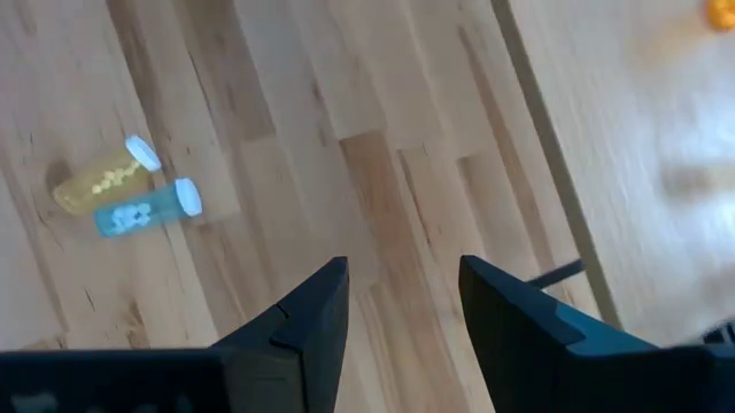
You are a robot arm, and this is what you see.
So how far is pixel (426, 394) from the yellow bottle near (99, 182)? Report lengths in mm. Reply in plain English.
Answer: That's roughly 297 mm.
How far away from the viewer does the blue bottle near (145, 212) sit? Report lengths in mm. Reply in plain English.
Answer: 265 mm, roughly.
Can you tell how far pixel (351, 166) is from the camera? Report lengths in mm. Reply in plain English.
Answer: Approximately 304 mm.
How far from the camera would you say the shelf near (643, 137) is? Report lengths in mm. Reply in plain English.
Answer: 184 mm, roughly.
